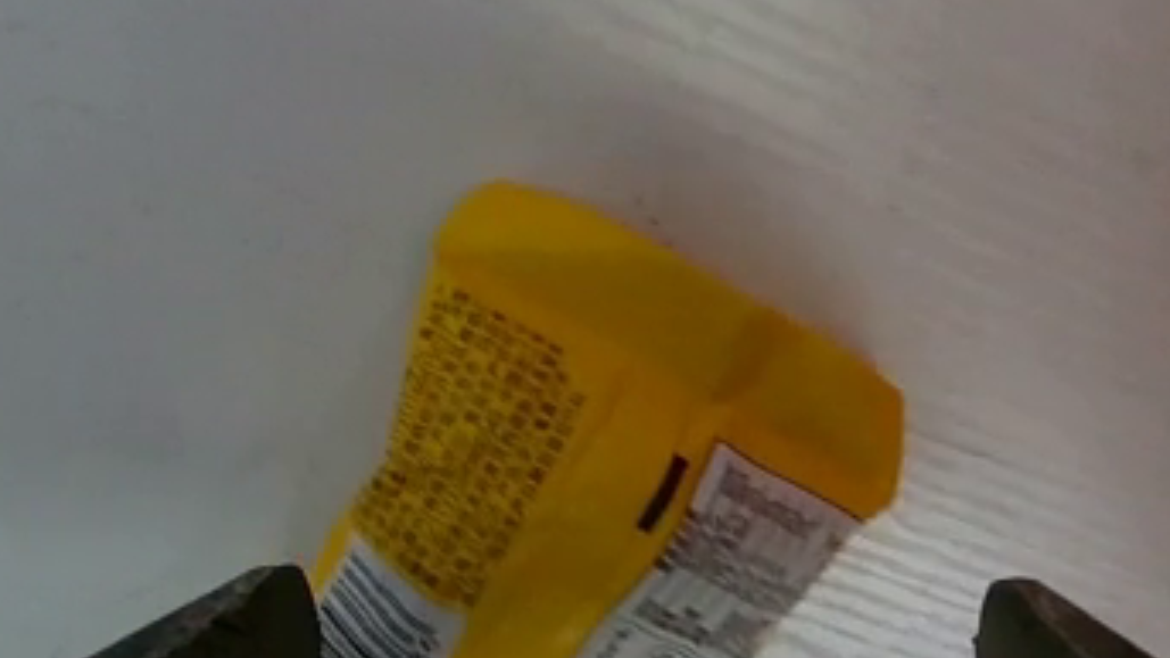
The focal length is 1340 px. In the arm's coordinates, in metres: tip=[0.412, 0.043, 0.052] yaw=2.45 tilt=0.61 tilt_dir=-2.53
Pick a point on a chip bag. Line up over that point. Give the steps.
Chip bag: pixel (632, 458)
Going straight down, the gripper lands at: (626, 569)
Gap right in the picture ~ 0.001 m
Gap up in the picture ~ 0.013 m
Picture right, in the arm's axes = (cos(yaw), sin(yaw)) = (cos(2.45), sin(2.45)) = (-0.770, 0.638)
Picture up, in the arm's axes = (-sin(yaw), cos(yaw)) = (-0.638, -0.770)
Move = gap right * picture right + gap up * picture up = 0.001 * (-0.770, 0.638) + 0.013 * (-0.638, -0.770) = (-0.009, -0.009) m
Goal = tip + move = (0.412, 0.043) + (-0.009, -0.009) = (0.403, 0.034) m
Length of the move = sqrt((-0.009)**2 + (-0.009)**2) = 0.013 m
Lined up to begin with (within 0.02 m)? 0.013 < 0.02, so yes
